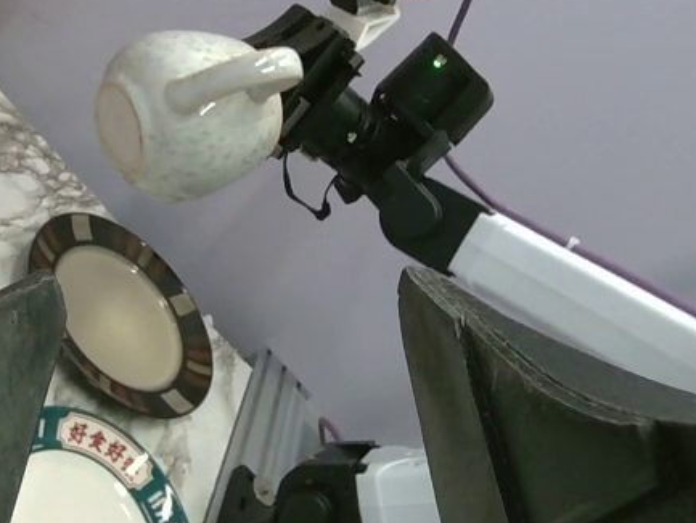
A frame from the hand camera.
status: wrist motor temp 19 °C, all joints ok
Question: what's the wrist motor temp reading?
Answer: The wrist motor temp is 19 °C.

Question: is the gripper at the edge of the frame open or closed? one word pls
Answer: Open

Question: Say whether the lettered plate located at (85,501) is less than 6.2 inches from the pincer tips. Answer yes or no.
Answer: no

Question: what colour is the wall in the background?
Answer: pale purple-grey

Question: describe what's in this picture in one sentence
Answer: A black and white robot arm holds a speckled off-white mug near a marble-patterned surface with two plates on it, seen between the dark jaws of another gripper.

